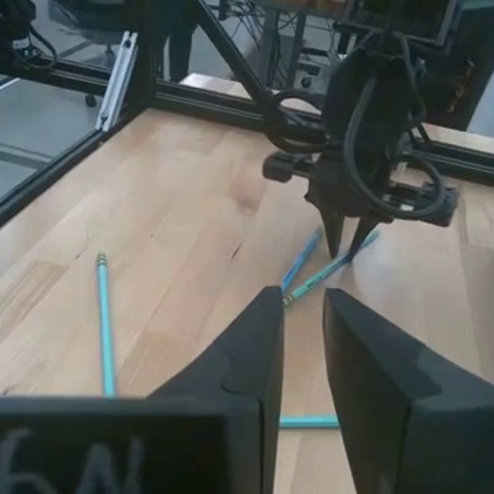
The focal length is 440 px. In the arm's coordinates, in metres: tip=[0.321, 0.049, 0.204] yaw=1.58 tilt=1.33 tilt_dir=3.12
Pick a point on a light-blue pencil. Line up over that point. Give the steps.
Light-blue pencil: pixel (106, 336)
Going straight down, the gripper lands: below the picture
Error right in the picture ≈ -0.107 m
Error up in the picture ≈ 0.164 m
Picture right, in the arm's axes = (cos(yaw), sin(yaw)) = (cos(1.58), sin(1.58)) = (-0.009, 1.000)
Picture up, in the arm's axes = (-sin(yaw), cos(yaw)) = (-1.000, -0.009)
Move = error right * picture right + error up * picture up = -0.107 * (-0.009, 1.000) + 0.164 * (-1.000, -0.009) = (-0.163, -0.108) m
Goal = tip + move = (0.321, 0.049) + (-0.163, -0.108) = (0.158, -0.059) m
Length of the move = sqrt((-0.163)^2 + (-0.108)^2) = 0.196 m
Lined up to begin with (within 0.02 m)? 0.196 >= 0.02, so no
